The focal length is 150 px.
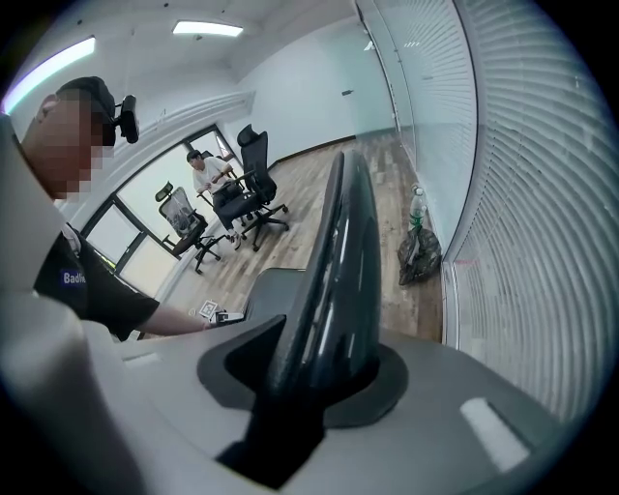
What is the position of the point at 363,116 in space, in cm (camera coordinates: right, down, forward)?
(118.4, -272.1, 234.6)

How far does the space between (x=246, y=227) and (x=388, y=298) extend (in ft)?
6.401

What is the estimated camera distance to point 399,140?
198.5 cm

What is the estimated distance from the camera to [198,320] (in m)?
0.453

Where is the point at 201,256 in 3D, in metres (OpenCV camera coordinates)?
(-1.512, 0.143, 1.856)

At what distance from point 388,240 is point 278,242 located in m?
1.011

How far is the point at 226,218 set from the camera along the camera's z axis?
4.370 feet

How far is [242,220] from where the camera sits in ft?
6.912

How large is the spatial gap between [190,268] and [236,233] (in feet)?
4.073

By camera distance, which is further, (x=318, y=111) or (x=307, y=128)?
(x=307, y=128)

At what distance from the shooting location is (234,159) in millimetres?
3221

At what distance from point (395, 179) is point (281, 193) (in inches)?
64.69

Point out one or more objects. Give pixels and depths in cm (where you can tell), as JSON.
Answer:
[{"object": "bag", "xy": [421, 256], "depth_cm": 69.6}, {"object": "backrest", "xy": [341, 241]}]

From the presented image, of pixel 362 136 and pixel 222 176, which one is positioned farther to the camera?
pixel 362 136

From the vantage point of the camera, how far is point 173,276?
2.059m

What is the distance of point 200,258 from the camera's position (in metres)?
1.842

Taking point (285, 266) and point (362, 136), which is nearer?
point (285, 266)

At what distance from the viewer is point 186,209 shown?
1726mm
